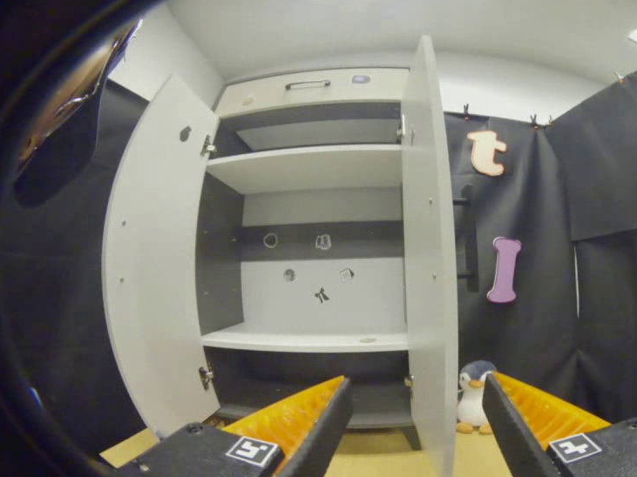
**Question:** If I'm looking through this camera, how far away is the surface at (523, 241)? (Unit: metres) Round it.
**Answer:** 0.91 m

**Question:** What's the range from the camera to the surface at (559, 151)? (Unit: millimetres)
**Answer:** 877 mm

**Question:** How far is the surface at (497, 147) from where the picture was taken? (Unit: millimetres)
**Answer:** 1003 mm

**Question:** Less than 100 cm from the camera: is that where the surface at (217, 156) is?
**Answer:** yes

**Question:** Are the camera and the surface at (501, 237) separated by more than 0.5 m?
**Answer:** yes

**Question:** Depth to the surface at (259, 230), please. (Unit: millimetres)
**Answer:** 867 mm

